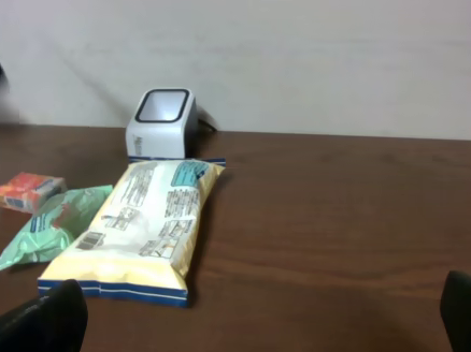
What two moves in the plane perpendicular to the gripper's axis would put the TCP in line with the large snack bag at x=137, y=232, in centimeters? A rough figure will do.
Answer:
Left: 12 cm; down: 11 cm.
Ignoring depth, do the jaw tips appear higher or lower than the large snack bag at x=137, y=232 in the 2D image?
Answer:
Lower.
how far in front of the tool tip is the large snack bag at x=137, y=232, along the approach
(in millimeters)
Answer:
212 mm.
